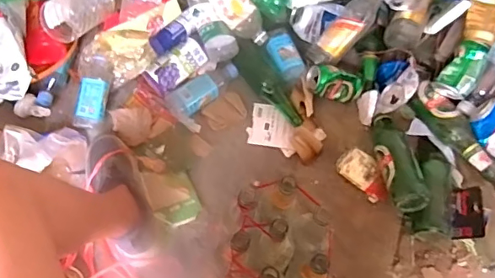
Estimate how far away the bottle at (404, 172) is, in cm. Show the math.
Edge pixels: (383, 117), (416, 213)
Actual size ≈ 19.8 cm
Size in the image = sqrt((416 - 383)^2 + (213 - 117)^2) = 102 px
Focal length ≈ 490 px
Distance from the camera = focal length * actual size / size in the image = 490 * 19.8 / 102 = 95.1 cm
